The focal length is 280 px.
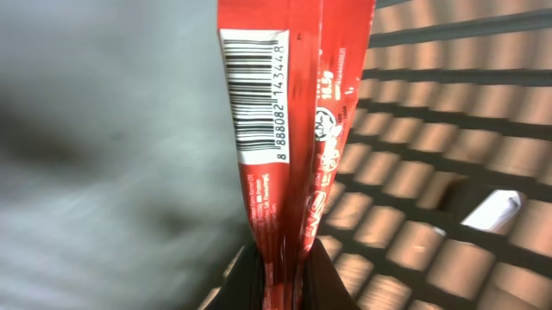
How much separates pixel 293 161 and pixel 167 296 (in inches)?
7.22

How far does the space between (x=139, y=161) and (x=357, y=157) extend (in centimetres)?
14.8

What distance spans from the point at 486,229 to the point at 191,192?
175 mm

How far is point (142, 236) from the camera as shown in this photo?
18.1cm

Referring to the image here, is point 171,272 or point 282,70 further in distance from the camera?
point 171,272

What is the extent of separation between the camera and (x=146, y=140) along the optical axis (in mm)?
169

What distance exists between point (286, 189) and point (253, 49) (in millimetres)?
36

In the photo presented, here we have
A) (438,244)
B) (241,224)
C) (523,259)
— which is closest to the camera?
(523,259)

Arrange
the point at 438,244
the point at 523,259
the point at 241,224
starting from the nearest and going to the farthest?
1. the point at 523,259
2. the point at 438,244
3. the point at 241,224

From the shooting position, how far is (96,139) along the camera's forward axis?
15.4cm

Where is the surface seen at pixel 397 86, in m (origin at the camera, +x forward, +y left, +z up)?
(0.213, -0.092, 0.053)

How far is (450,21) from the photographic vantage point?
0.568ft

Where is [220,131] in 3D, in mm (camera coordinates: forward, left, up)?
(196, 40, 17)

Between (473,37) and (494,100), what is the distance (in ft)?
0.13

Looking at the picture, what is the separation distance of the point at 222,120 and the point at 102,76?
74 millimetres

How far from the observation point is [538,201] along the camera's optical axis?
0.14 meters

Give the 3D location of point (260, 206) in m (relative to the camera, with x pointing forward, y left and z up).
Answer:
(0.076, 0.004, -0.014)

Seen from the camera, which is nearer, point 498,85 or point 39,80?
point 39,80

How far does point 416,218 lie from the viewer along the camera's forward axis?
163 millimetres

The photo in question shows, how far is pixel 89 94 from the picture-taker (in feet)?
0.48

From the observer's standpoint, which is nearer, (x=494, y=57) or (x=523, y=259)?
(x=523, y=259)

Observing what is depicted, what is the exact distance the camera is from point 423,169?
0.18 metres

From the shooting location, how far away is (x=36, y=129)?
138mm
